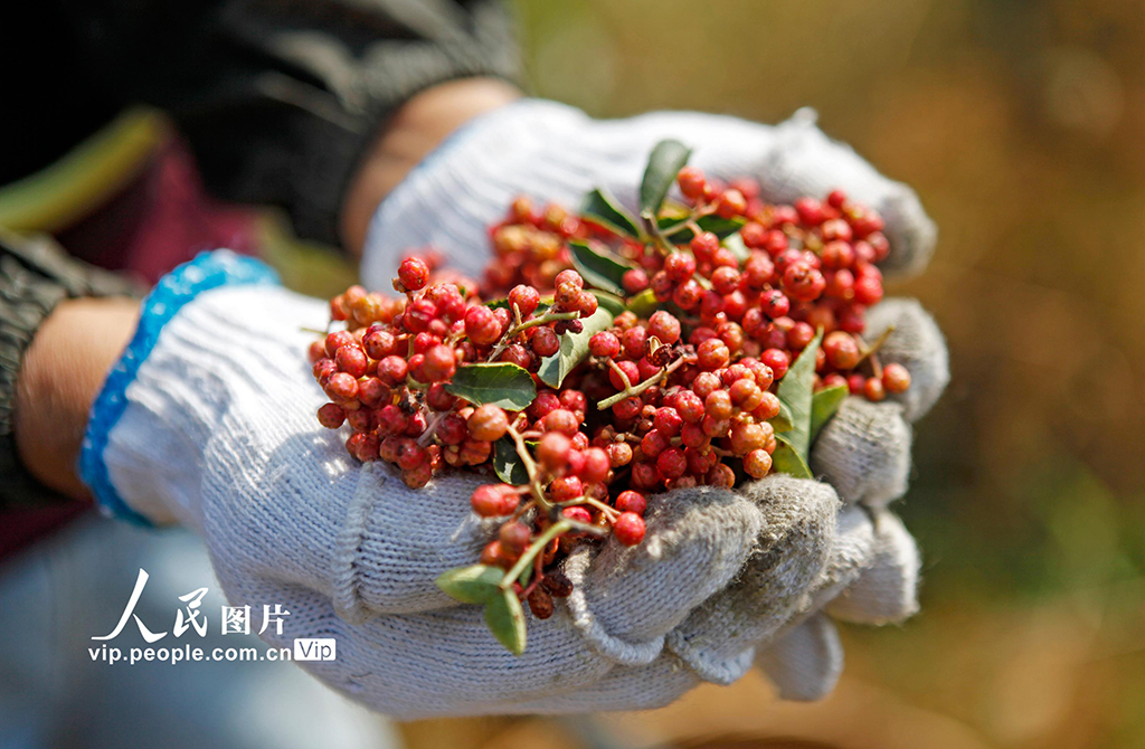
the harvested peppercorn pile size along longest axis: 125 millimetres.
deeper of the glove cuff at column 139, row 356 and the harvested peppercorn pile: The glove cuff.
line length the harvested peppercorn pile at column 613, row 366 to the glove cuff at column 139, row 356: 130 millimetres.
